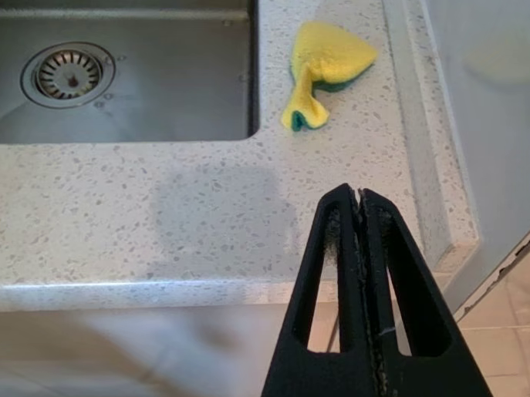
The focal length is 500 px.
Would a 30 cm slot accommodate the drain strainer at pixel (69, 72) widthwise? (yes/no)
yes
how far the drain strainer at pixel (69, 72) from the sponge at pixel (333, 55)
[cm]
The distance is about 44.0 cm.
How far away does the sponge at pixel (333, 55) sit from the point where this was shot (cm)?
35.6 cm or so.
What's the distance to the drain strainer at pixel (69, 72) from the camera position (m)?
Roughly 0.640 m.
